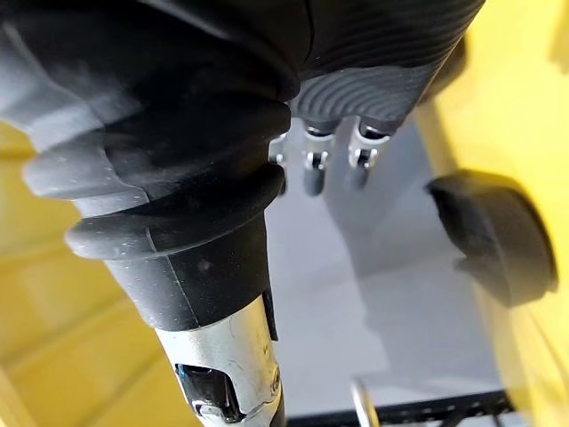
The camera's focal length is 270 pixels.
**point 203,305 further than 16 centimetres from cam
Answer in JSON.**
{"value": false}

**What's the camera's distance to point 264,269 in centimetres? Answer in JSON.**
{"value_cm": 8.8}

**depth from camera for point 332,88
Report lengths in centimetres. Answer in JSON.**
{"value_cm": 8.5}

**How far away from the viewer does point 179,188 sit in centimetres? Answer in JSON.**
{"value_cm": 6.1}

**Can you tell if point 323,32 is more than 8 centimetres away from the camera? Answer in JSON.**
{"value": false}

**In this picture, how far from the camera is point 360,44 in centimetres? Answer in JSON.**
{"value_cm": 6.9}

